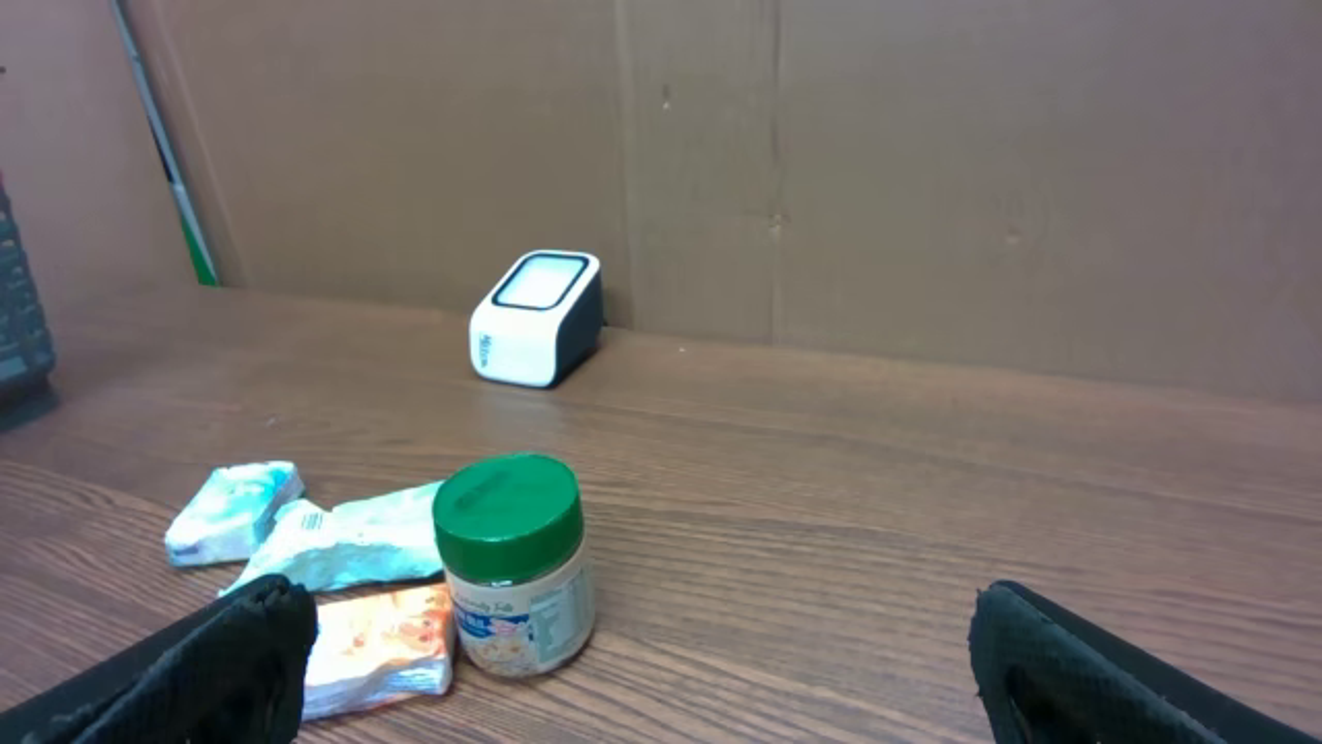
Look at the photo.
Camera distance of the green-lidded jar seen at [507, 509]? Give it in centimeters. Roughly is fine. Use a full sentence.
From the viewpoint of this photo, the green-lidded jar seen at [507, 509] is 29 cm away.
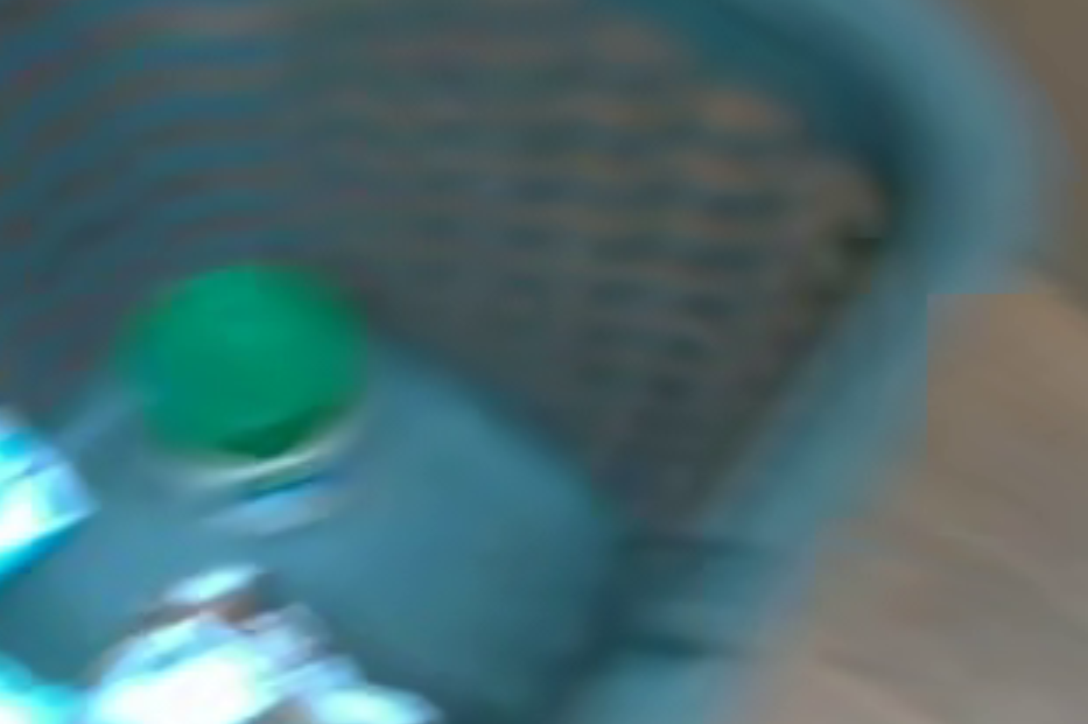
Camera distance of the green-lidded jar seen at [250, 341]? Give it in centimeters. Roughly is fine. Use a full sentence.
From the viewpoint of this photo, the green-lidded jar seen at [250, 341] is 38 cm away.
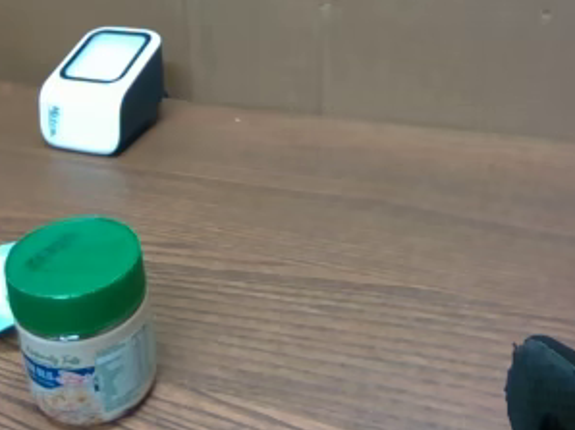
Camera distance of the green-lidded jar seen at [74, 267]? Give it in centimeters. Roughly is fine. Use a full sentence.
From the viewpoint of this photo, the green-lidded jar seen at [74, 267] is 29 cm away.
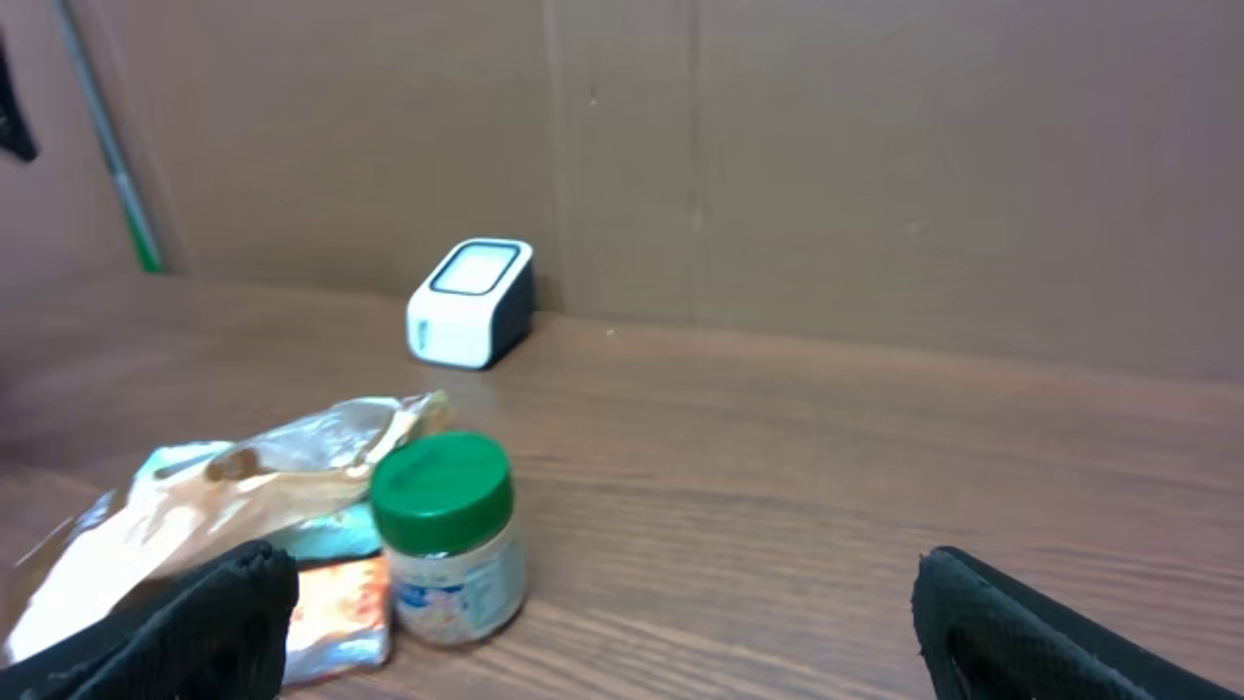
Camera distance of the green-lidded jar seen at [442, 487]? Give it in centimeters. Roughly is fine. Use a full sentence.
From the viewpoint of this photo, the green-lidded jar seen at [442, 487] is 29 cm away.
